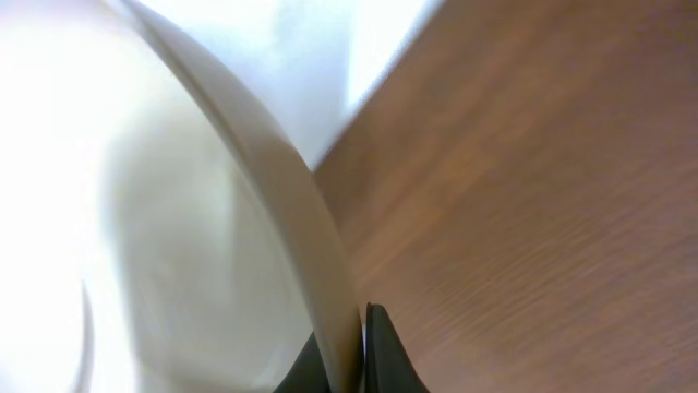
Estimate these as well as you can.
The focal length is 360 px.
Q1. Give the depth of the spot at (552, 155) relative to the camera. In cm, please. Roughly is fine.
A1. 27 centimetres

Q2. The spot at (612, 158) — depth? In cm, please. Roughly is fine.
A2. 24 centimetres

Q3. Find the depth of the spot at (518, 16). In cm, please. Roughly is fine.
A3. 28 centimetres

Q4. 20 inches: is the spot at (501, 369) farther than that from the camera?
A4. no

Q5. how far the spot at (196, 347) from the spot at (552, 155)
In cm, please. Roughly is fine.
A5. 27 centimetres

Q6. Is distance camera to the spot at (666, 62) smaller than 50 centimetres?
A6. yes

